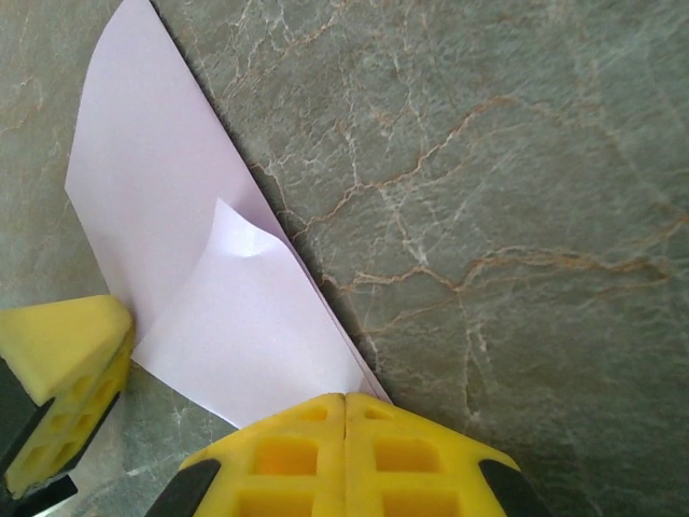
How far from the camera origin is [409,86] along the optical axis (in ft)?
0.266

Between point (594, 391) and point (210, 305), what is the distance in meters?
0.099

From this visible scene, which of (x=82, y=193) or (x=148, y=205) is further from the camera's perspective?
(x=82, y=193)

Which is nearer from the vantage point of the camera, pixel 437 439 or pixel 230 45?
pixel 437 439

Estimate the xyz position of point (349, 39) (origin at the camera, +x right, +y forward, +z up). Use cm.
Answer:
(0.0, 8.9, 4.6)

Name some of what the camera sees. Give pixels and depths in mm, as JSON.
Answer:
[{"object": "sheet", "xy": [215, 280], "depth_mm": 121}]

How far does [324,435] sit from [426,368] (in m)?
0.024

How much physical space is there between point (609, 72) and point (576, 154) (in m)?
0.012

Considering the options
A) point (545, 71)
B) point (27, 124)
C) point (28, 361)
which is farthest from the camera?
point (27, 124)

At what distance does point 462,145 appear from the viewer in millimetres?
75

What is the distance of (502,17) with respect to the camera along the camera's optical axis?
0.069 m

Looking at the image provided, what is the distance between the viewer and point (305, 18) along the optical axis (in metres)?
0.097

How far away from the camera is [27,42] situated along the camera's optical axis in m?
0.220

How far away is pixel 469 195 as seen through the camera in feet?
0.245

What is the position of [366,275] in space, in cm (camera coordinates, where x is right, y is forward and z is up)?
(0.4, 9.0, -0.4)

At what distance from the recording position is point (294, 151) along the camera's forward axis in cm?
10.1

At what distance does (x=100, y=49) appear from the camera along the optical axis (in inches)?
6.51

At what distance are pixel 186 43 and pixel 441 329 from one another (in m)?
0.114
